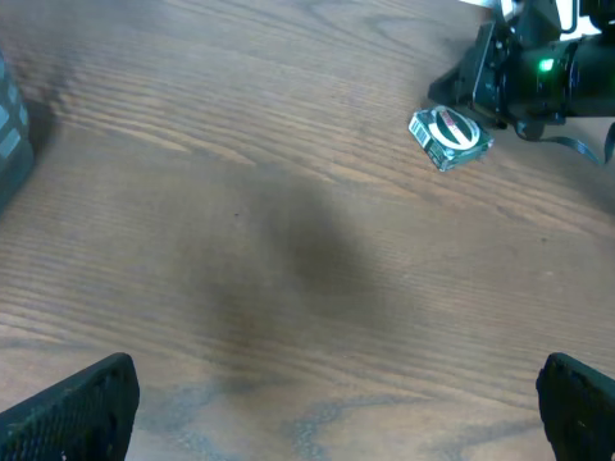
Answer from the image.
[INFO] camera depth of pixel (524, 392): 326 mm
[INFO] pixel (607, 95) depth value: 250 mm
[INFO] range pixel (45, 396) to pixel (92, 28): 467 mm
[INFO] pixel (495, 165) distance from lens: 430 mm
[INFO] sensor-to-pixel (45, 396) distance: 78 mm
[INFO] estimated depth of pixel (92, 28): 441 mm
